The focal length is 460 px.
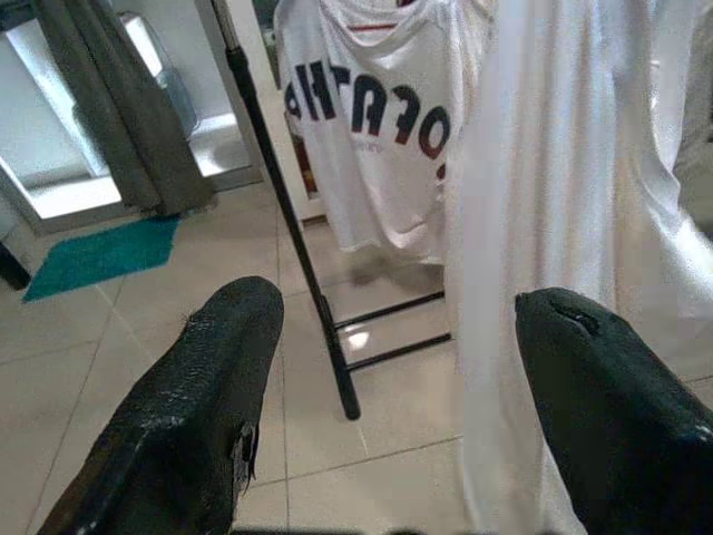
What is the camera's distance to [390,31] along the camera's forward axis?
2.151 feet

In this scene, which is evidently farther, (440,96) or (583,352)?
(440,96)

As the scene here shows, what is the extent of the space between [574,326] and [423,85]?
66.0 centimetres

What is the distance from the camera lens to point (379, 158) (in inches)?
31.53

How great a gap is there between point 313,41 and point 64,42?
40.75 inches

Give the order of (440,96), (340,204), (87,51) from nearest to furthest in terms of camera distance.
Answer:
1. (440,96)
2. (340,204)
3. (87,51)

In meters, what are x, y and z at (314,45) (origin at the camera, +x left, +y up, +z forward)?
(0.070, 0.359, 0.722)

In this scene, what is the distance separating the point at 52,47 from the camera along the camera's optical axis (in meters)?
1.32

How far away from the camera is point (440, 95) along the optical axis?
0.66 meters

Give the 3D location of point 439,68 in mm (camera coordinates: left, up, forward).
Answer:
(-116, 287, 645)

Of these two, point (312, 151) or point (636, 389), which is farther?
point (312, 151)

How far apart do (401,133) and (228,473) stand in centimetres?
72.9

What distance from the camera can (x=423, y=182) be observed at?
2.463 feet

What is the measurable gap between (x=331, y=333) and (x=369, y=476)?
0.31 metres

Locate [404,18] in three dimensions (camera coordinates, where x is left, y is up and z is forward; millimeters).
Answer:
(-66, 354, 635)

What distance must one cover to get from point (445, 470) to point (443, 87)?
0.72 metres

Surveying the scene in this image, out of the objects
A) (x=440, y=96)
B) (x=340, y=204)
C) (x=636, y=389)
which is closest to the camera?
(x=636, y=389)

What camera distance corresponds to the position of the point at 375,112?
0.74 meters

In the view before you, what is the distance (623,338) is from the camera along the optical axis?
73 millimetres

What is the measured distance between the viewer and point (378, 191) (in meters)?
0.84

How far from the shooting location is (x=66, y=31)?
1305mm
